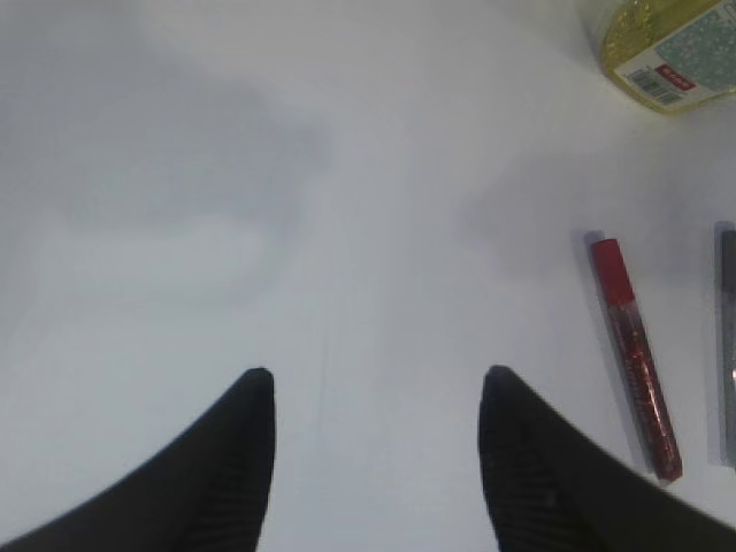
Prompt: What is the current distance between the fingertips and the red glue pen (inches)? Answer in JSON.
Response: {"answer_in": 8.3}

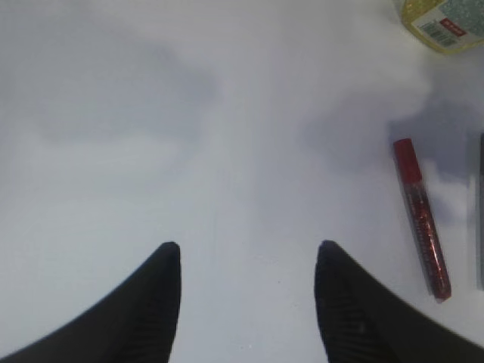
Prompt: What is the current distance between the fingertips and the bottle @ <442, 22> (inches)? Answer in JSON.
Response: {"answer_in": 9.1}

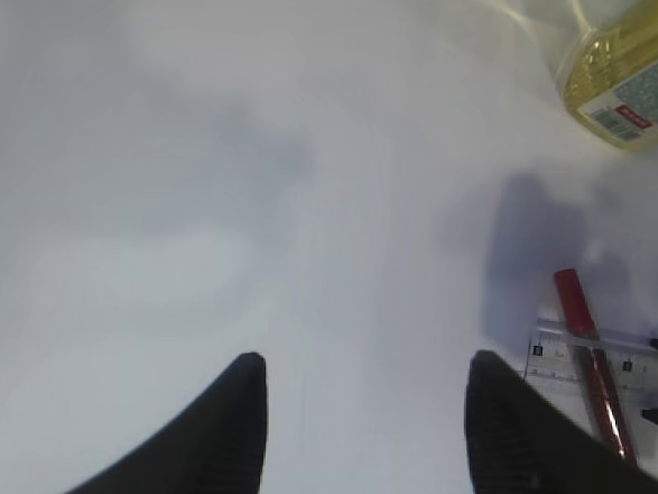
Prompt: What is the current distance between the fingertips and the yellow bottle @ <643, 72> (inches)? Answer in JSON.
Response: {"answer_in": 8.0}

